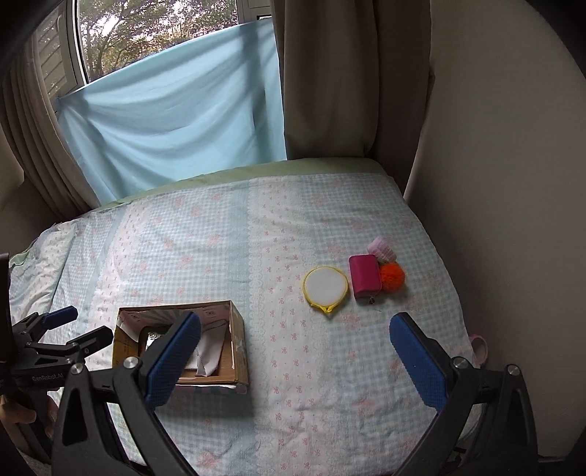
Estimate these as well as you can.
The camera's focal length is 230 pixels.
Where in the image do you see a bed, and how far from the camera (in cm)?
<219, 242>, 65.4 centimeters
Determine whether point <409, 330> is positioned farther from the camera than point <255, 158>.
no
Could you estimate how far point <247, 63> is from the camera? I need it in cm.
about 69.1 centimeters
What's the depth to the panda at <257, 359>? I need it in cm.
panda not visible
